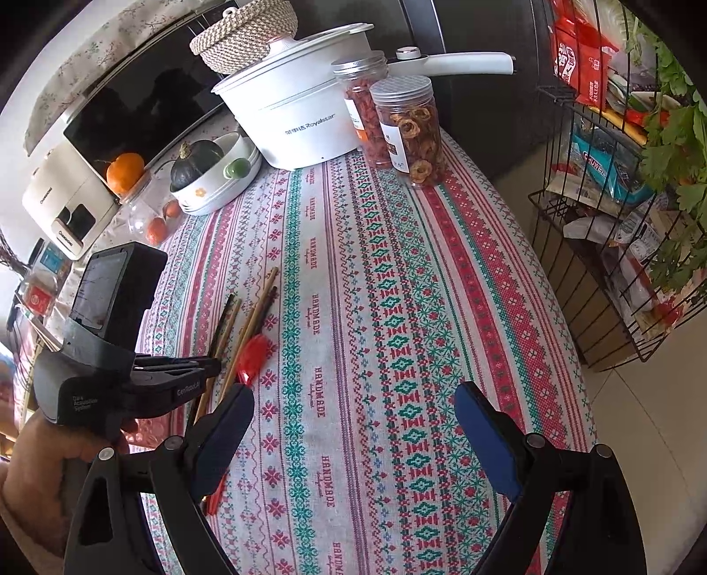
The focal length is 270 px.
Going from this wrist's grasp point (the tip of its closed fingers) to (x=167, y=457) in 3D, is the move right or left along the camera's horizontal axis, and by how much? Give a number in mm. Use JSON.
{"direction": "left", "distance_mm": 58}

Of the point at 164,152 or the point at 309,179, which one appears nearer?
the point at 309,179

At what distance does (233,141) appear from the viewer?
13.72 inches

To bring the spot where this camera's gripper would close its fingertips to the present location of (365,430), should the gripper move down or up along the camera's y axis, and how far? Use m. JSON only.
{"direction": "down", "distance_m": 0.048}

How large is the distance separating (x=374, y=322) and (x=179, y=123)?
23.07 inches

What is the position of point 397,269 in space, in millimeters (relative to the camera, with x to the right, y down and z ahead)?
(36, -37, 234)

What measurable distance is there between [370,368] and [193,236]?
1.192 ft

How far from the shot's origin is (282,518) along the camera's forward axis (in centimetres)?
16.3

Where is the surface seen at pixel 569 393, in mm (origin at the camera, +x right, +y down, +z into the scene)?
(148, 57, 139)

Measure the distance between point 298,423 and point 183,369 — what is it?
0.354 feet

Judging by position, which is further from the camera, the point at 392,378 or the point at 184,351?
the point at 184,351

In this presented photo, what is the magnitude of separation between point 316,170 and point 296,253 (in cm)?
14.8

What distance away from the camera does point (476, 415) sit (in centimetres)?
8.8

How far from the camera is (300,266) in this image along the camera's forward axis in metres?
0.270

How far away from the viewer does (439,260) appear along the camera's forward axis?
223mm

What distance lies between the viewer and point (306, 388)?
21.0 cm

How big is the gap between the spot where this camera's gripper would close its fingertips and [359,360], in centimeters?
7.9

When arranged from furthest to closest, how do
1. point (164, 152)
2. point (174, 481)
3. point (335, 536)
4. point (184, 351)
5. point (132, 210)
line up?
1. point (164, 152)
2. point (132, 210)
3. point (184, 351)
4. point (335, 536)
5. point (174, 481)

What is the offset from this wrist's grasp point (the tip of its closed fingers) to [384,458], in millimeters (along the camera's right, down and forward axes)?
(19, 64, 38)

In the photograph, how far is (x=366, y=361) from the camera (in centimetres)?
20.5

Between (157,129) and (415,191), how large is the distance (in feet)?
1.792

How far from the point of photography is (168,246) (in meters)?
0.398

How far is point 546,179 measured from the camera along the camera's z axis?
11.41 inches

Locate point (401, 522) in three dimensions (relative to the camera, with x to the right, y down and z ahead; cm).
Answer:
(3.1, 14.1, 14.0)

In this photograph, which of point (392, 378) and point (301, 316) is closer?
point (392, 378)

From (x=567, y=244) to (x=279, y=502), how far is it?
45.7 centimetres

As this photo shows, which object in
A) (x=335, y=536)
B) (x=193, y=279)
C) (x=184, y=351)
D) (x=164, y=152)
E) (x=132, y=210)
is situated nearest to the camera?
(x=335, y=536)
